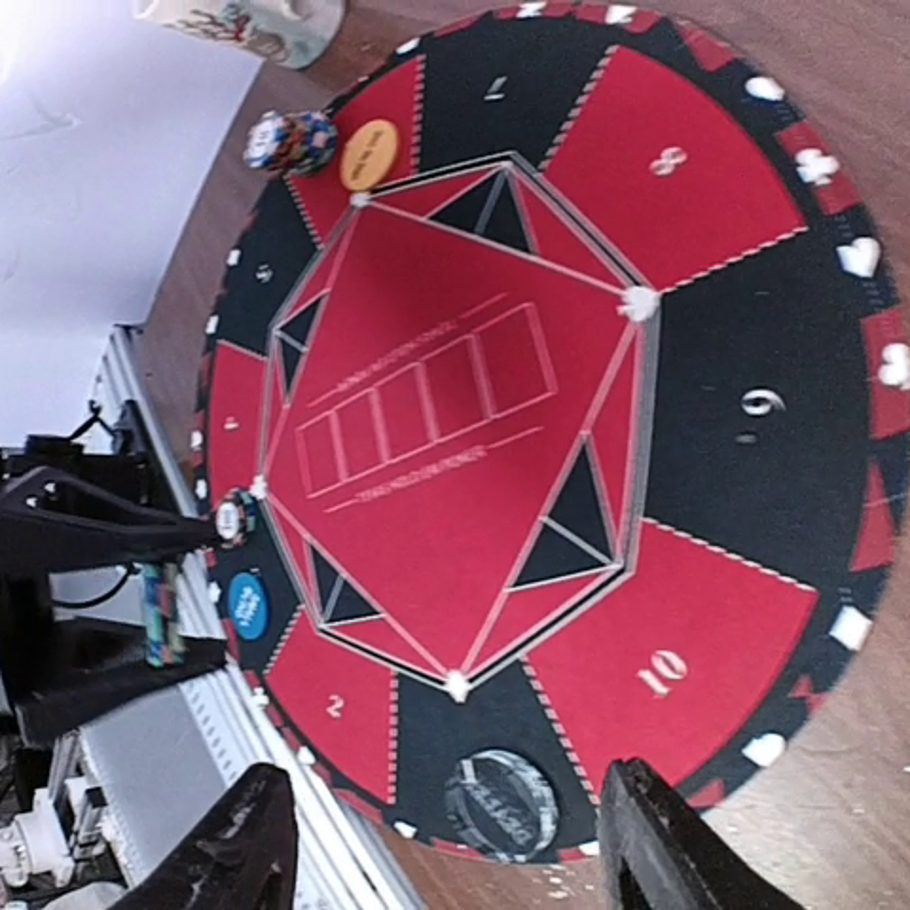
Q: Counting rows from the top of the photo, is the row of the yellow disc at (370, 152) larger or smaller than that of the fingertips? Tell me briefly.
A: The row number is smaller for the yellow disc at (370, 152).
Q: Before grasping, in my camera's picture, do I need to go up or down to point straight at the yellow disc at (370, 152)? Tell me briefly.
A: Up, in the camera frame.
